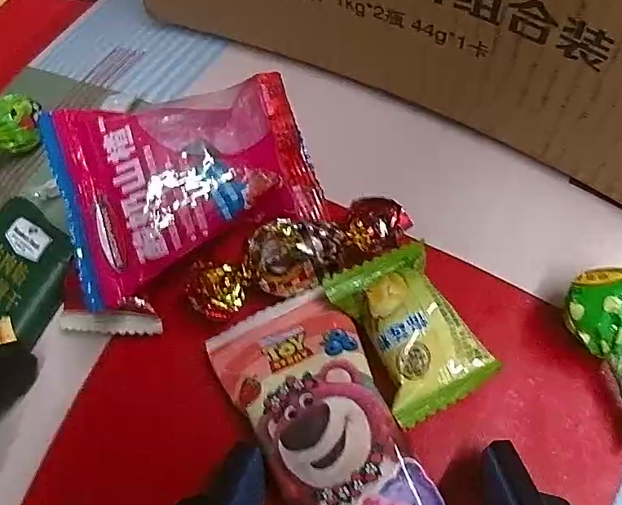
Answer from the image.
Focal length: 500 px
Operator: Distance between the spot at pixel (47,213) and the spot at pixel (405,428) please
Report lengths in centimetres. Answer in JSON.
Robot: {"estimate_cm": 14.1}
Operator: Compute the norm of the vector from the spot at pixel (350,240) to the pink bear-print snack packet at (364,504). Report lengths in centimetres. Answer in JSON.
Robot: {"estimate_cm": 6.7}
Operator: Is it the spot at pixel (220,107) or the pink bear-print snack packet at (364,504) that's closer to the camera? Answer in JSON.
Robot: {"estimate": "pink bear-print snack packet at (364,504)"}
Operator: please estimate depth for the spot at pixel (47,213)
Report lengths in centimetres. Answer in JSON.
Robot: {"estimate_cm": 16.5}
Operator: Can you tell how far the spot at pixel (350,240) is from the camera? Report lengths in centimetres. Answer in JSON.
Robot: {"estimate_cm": 13.3}
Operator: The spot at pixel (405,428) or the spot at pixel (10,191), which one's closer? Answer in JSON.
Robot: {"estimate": "spot at pixel (405,428)"}
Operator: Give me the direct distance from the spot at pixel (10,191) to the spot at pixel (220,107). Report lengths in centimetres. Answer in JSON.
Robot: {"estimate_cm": 10.0}
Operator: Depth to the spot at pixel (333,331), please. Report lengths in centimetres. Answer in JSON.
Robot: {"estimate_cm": 12.6}
